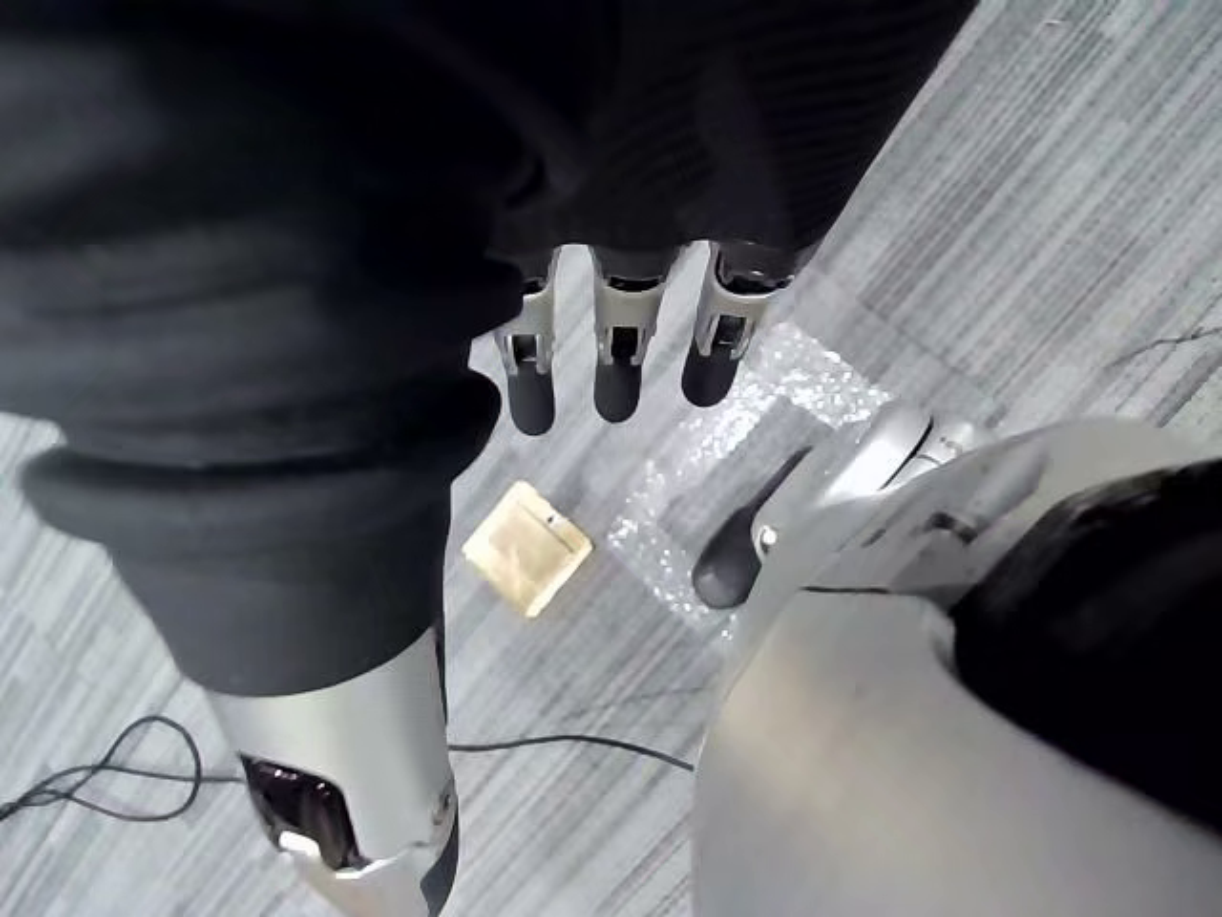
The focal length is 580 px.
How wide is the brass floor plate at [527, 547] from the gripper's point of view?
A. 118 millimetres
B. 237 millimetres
A.
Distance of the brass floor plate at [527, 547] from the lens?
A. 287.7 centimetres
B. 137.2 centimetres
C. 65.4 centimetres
C.
